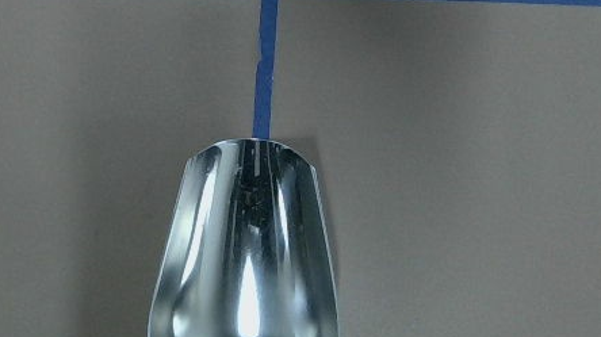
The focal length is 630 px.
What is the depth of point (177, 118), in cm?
36.6
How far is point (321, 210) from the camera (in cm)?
34.7
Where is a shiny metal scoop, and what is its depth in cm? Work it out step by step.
Location: (244, 318)
Edge pixels: (159, 279), (332, 279)
Size in the image = 332 − 159 = 173 px
Actual size ≈ 9.4 cm
Depth = focal length × actual size ÷ size in the image = 630 × 9.4 ÷ 173 = 34.2 cm
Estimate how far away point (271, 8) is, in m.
0.36
